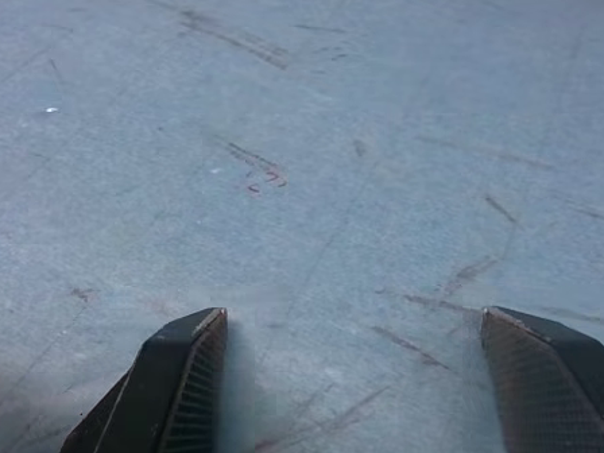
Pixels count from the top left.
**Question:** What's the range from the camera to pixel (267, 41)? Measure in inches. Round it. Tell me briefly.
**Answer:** It's 7 inches away.

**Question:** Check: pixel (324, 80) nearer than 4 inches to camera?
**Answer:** No.

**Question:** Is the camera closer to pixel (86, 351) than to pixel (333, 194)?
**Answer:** Yes.

